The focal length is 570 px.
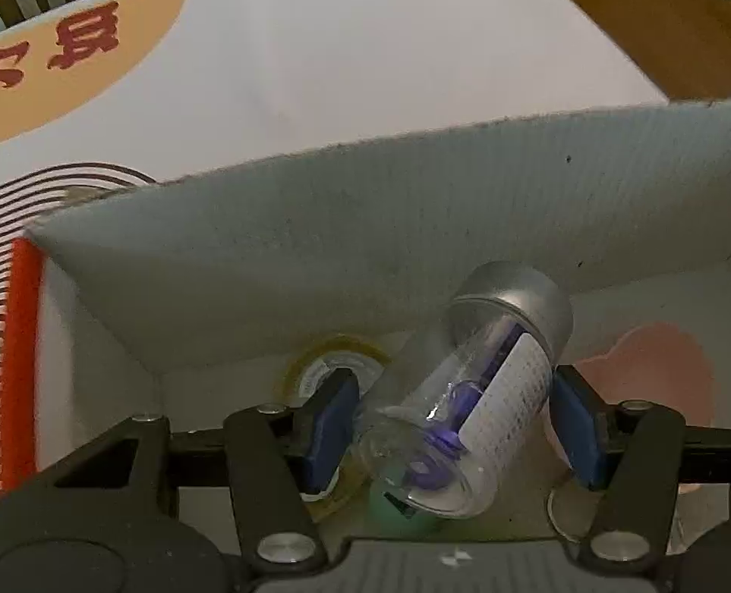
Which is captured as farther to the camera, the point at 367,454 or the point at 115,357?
the point at 115,357

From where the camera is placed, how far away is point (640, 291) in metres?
0.23

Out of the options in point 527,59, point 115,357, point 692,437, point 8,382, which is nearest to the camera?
point 692,437

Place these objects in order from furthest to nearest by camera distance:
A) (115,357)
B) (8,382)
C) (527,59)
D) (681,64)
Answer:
(681,64), (527,59), (115,357), (8,382)

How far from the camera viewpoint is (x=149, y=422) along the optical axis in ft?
0.33

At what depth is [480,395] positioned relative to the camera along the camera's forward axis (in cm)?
12.7

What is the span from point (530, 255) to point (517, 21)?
206 mm

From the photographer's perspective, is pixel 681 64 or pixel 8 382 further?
pixel 681 64

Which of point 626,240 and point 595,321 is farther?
point 595,321

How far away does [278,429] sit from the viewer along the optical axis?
0.356ft

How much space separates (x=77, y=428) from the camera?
142mm

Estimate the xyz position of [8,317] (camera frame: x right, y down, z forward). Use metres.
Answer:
(-0.095, 0.008, 0.128)

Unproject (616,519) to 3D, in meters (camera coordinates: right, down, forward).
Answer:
(0.031, 0.029, 0.064)

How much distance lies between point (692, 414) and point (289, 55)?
287 millimetres

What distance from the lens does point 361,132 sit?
286mm

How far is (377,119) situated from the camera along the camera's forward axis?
28.9 cm

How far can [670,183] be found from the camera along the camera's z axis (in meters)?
0.17

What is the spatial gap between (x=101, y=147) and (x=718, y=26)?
1886 mm

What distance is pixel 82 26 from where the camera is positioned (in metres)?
0.35

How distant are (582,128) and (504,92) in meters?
0.16

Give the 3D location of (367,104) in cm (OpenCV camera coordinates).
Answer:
(0.0, -10.3, 29.5)

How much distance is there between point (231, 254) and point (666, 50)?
168.2 cm

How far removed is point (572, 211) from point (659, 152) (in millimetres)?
36
